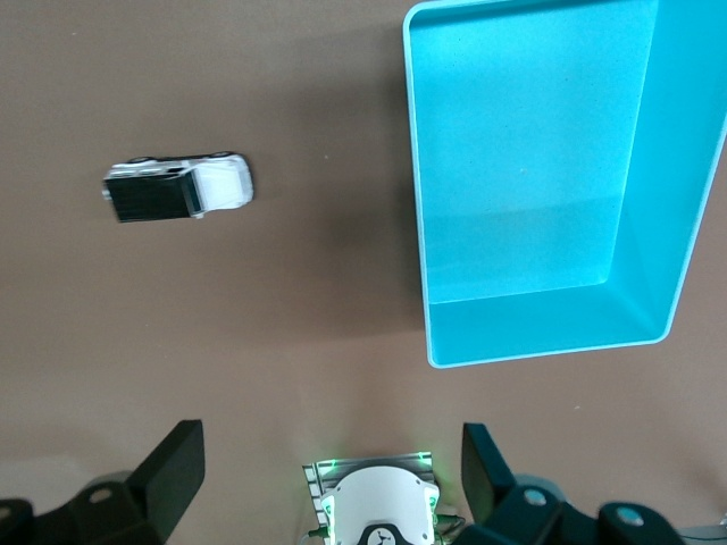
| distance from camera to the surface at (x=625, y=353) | 0.58 m |
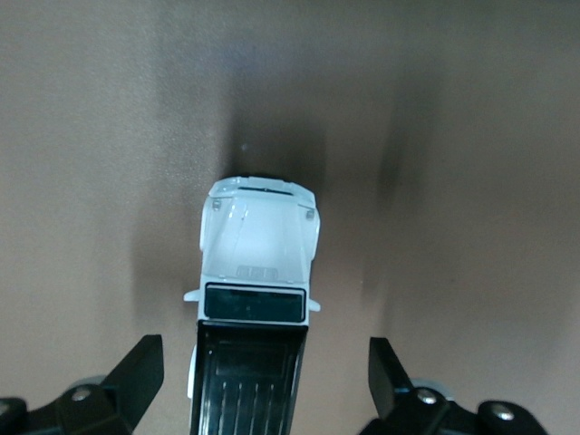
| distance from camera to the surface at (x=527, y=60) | 0.17 m |
